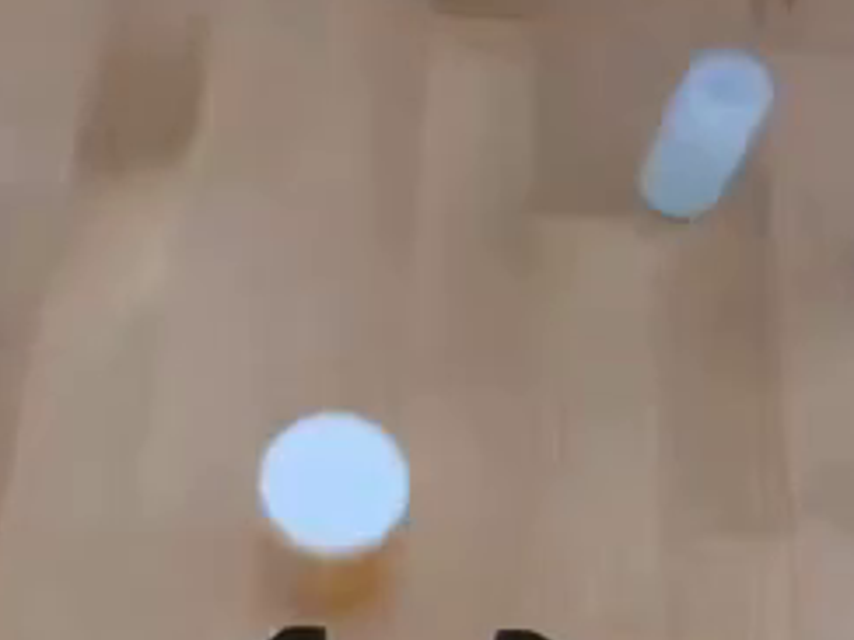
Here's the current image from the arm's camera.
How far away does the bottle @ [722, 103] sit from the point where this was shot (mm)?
401
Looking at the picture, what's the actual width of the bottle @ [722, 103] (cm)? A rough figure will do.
3
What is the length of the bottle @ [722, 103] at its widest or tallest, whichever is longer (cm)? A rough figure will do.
6
